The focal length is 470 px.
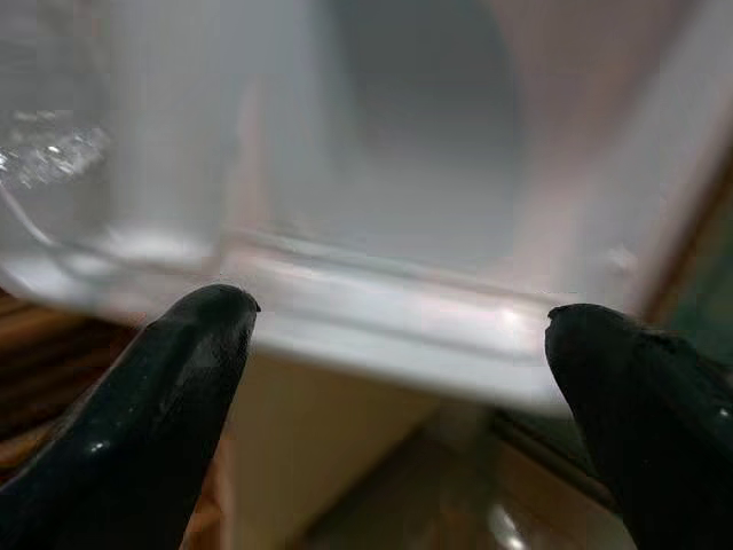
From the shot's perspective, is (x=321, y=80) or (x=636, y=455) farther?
(x=321, y=80)

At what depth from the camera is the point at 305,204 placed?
0.816 ft

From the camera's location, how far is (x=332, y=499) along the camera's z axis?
84.3 centimetres

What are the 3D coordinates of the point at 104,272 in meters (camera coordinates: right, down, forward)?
(-0.143, 0.001, 0.256)

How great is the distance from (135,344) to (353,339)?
16.5 centimetres

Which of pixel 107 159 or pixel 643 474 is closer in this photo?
pixel 643 474

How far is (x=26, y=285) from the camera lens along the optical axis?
0.250 meters

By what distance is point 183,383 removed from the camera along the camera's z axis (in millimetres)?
67

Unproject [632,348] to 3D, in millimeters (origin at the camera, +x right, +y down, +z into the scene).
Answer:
(42, 12, 72)

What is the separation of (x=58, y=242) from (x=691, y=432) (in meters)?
0.298

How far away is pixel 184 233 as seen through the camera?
0.268 metres

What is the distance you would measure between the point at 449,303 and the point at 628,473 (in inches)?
6.82

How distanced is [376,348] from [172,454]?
16.6 cm

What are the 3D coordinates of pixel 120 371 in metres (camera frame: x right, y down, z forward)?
(-0.033, 0.014, 0.063)

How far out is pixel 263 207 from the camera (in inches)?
10.00

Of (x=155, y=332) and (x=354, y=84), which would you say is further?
(x=354, y=84)

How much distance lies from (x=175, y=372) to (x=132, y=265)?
22.0 centimetres

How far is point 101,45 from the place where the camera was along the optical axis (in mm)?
229

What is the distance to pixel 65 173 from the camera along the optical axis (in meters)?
0.258

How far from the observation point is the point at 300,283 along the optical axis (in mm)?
252

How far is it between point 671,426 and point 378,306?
18.4 cm
